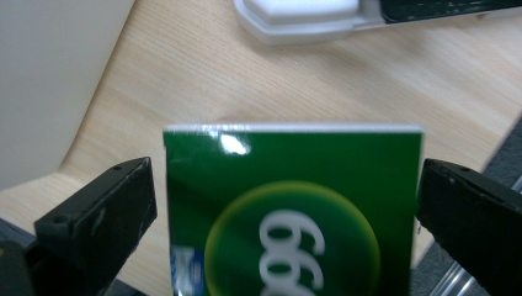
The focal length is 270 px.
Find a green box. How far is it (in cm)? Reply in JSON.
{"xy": [292, 195], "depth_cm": 7.8}
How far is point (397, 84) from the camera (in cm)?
14.6
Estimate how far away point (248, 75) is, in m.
0.150
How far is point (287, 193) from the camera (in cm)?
7.8
